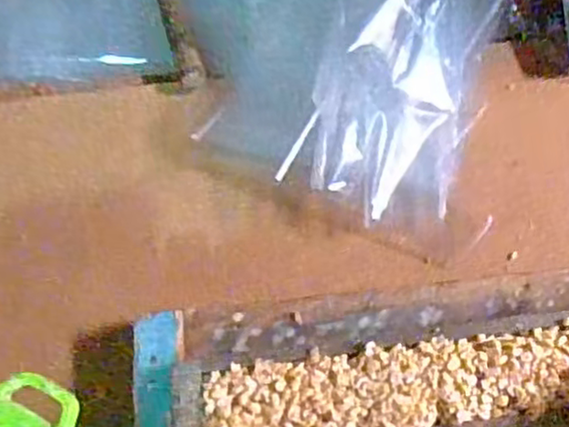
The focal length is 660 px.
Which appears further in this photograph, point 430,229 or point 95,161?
point 95,161

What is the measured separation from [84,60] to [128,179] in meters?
0.14

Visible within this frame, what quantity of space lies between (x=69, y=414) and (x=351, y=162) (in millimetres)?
296

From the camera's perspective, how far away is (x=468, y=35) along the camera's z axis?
64.0cm

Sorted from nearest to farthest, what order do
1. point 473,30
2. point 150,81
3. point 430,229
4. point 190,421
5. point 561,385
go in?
point 561,385 < point 190,421 < point 430,229 < point 473,30 < point 150,81

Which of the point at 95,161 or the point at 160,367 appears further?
the point at 95,161

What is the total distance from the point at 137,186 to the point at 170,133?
61 mm

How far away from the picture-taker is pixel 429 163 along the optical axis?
23.04 inches

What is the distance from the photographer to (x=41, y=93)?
729 millimetres

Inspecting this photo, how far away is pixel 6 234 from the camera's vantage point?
2.168 feet

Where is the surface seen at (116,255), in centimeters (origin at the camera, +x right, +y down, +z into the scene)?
(-14.4, 4.2, 64.0)

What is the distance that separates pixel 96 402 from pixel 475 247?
354 millimetres

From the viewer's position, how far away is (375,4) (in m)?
0.62

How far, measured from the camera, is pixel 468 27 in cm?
64.0

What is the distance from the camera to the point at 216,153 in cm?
66.4

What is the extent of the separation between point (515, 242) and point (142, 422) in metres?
0.34

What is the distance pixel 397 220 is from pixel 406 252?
2.9 cm

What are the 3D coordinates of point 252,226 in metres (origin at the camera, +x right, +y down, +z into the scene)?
(-0.026, 0.014, 0.626)

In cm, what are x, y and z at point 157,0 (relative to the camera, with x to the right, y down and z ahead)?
(-11.4, -20.2, 74.3)

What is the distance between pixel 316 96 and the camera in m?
0.61

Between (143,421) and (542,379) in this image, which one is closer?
(542,379)

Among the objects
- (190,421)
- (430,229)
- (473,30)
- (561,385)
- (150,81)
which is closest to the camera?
(561,385)

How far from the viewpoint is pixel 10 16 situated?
2.518 ft
